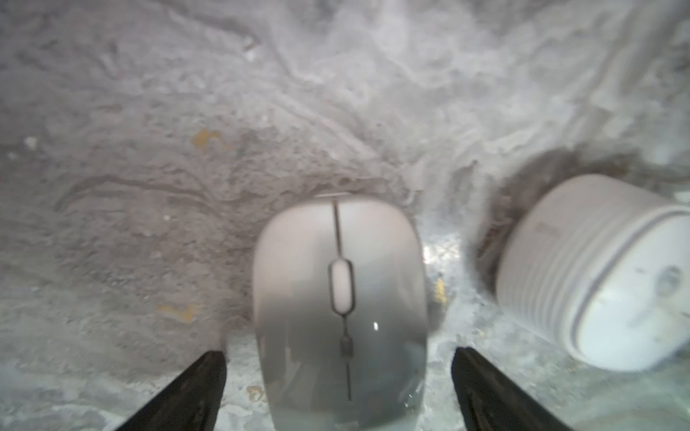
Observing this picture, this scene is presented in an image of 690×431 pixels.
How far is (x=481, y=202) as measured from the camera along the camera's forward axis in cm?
9.1

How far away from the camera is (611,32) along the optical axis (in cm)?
7.8

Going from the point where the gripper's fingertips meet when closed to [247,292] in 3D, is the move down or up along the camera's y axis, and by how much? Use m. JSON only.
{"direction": "up", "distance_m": 0.024}

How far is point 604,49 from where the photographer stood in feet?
0.261

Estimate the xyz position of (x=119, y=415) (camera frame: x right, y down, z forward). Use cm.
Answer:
(-9.3, 7.8, 10.2)

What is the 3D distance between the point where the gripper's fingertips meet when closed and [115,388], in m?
0.092

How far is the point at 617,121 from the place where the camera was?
0.286 ft

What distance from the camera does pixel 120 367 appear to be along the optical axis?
0.314 ft

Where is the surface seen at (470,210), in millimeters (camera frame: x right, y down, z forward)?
(49, -3, 91)

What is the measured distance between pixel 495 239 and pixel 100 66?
140 millimetres

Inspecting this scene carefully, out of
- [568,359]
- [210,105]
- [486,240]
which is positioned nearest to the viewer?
[210,105]

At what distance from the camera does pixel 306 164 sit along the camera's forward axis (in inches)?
3.17

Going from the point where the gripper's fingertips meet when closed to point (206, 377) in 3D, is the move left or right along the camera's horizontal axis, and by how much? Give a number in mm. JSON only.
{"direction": "left", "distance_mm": 45}

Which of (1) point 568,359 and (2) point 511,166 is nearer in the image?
(2) point 511,166

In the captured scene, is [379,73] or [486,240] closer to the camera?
[379,73]

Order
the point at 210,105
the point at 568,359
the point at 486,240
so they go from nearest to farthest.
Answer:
the point at 210,105
the point at 486,240
the point at 568,359

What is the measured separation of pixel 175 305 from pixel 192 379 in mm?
27

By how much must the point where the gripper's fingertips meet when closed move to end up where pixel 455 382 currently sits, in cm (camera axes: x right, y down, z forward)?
(4.7, 1.1, 0.2)

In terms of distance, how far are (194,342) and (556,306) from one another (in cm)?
12.7

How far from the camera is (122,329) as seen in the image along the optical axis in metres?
0.091

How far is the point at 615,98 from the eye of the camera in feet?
0.278

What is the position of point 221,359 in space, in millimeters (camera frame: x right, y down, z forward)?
(-45, 50, 93)

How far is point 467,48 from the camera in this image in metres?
0.075

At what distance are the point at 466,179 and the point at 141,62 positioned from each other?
0.108 meters

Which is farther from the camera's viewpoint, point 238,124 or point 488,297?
point 488,297

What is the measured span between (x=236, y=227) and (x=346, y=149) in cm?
4.5

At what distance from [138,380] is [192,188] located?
0.081m
